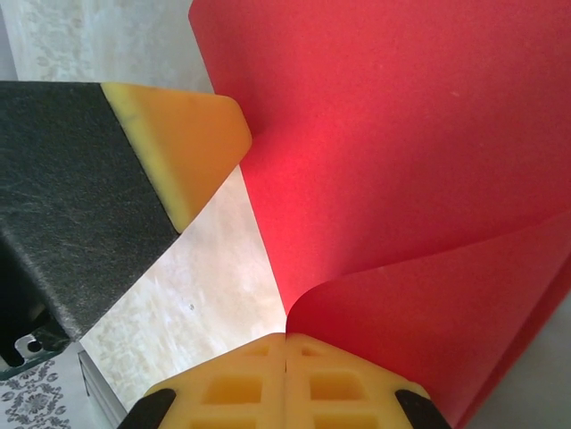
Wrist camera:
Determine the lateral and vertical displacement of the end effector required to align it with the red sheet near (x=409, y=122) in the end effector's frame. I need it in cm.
2.6 cm right, 5.8 cm up
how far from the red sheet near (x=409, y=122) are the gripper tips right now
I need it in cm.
6.4 cm
